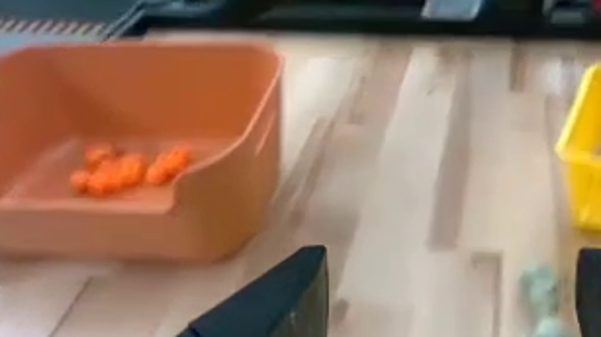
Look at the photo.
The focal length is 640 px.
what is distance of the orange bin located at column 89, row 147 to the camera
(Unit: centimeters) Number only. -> 49
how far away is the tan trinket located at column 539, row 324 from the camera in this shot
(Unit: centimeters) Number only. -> 29
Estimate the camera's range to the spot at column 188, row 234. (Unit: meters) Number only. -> 0.35
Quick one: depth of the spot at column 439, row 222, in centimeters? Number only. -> 38
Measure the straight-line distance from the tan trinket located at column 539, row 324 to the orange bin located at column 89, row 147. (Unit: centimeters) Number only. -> 34
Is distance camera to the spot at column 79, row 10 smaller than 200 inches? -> yes
